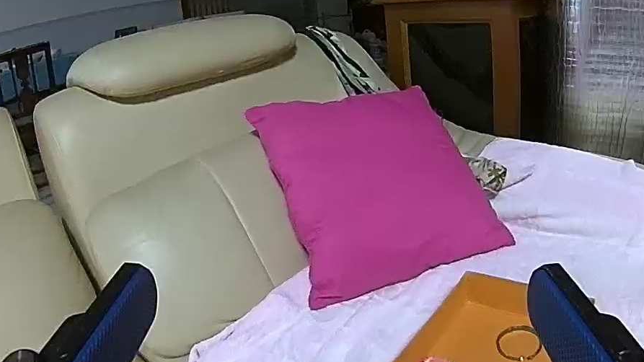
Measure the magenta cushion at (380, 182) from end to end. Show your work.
Actual size: about 34.5 cm
Edge pixels: (352, 96), (412, 277)
Size in the image = sqrt((412 - 352)^2 + (277 - 96)^2) = 191 px
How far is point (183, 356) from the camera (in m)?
0.622
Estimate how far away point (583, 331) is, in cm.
8.1
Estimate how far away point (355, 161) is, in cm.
74.8
